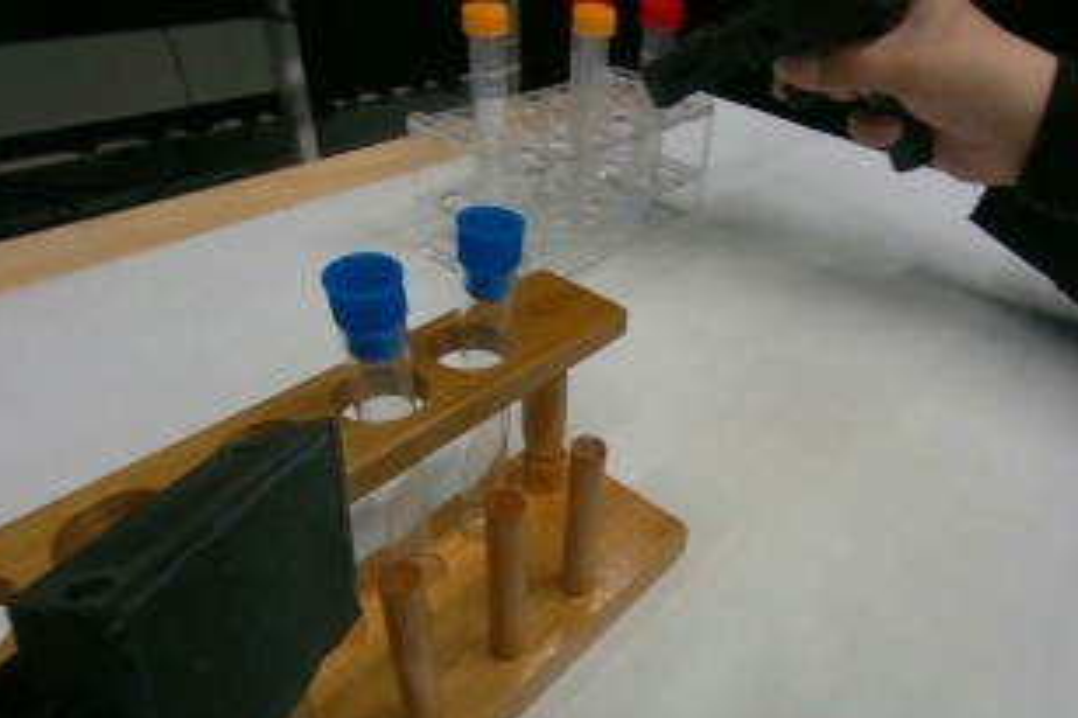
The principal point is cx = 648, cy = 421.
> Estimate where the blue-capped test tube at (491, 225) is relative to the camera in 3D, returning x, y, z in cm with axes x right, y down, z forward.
(-3.7, -4.7, 18.1)
